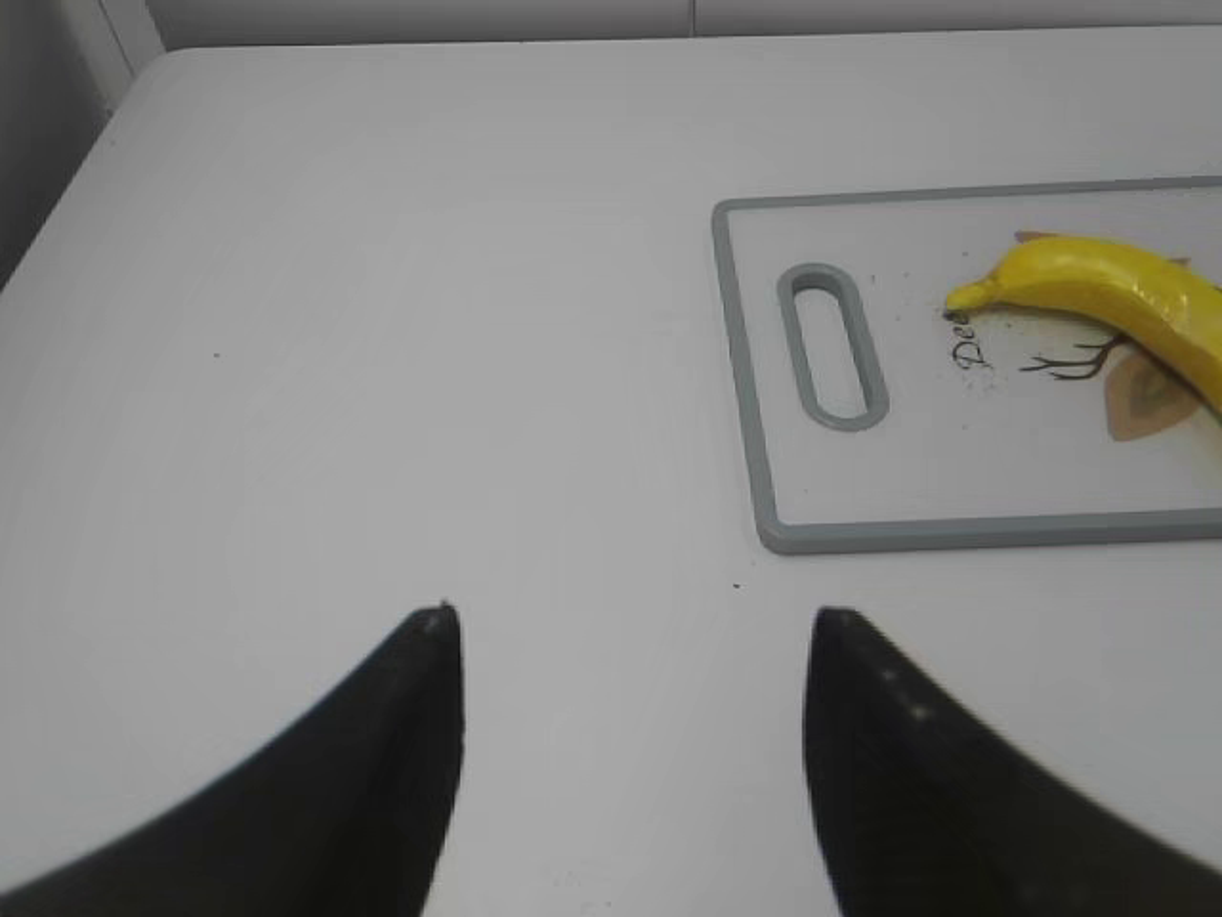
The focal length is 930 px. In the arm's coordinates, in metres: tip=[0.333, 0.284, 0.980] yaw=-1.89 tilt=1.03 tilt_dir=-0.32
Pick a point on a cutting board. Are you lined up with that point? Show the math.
Cutting board: at (905, 428)
Where the gripper would land if lowered vertically: below the image
Gap right in the image ≈ 0.126 m
Gap up in the image ≈ 0.214 m
Image right, in the arm's axes = (cos(yaw), sin(yaw)) = (cos(-1.89), sin(-1.89)) = (-0.314, -0.949)
Image up, in the arm's axes = (-sin(yaw), cos(yaw)) = (0.949, -0.314)
Move = gap right * image right + gap up * image up = 0.126 * (-0.314, -0.949) + 0.214 * (0.949, -0.314) = (0.164, -0.187) m
Target = tip + move = (0.333, 0.284) + (0.164, -0.187) = (0.497, 0.097) m
Distance to move = sqrt(0.164^2 + (-0.187)^2) = 0.249 m
Lined up (within 0.02 m)? 0.249 >= 0.02, so no
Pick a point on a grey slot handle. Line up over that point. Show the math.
Grey slot handle: at (804, 277)
Where the gripper would land if lowered vertically: below the image
Gap right in the image ≈ 0.093 m
Gap up in the image ≈ 0.316 m
Image right, in the arm's axes = (cos(yaw), sin(yaw)) = (cos(-1.89), sin(-1.89)) = (-0.314, -0.949)
Image up, in the arm's axes = (-sin(yaw), cos(yaw)) = (0.949, -0.314)
Move = gap right * image right + gap up * image up = 0.093 * (-0.314, -0.949) + 0.316 * (0.949, -0.314) = (0.271, -0.187) m
Target = tip + move = (0.333, 0.284) + (0.271, -0.187) = (0.604, 0.097) m
Distance to move = sqrt(0.271^2 + (-0.187)^2) = 0.329 m
Lined up before the move (within 0.02 m)? 0.329 >= 0.02, so no
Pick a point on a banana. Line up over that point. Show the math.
Banana: at (1117, 285)
Where the gripper would land if lowered vertically: below the image
Gap right in the image ≈ 0.227 m
Gap up in the image ≈ 0.275 m
Image right, in the arm's axes = (cos(yaw), sin(yaw)) = (cos(-1.89), sin(-1.89)) = (-0.314, -0.949)
Image up, in the arm's axes = (-sin(yaw), cos(yaw)) = (0.949, -0.314)
Move = gap right * image right + gap up * image up = 0.227 * (-0.314, -0.949) + 0.275 * (0.949, -0.314) = (0.190, -0.302) m
Target = tip + move = (0.333, 0.284) + (0.190, -0.302) = (0.523, -0.018) m
Distance to move = sqrt(0.190^2 + (-0.302)^2) = 0.357 m
Lined up before the move (within 0.02 m)? 0.357 >= 0.02, so no
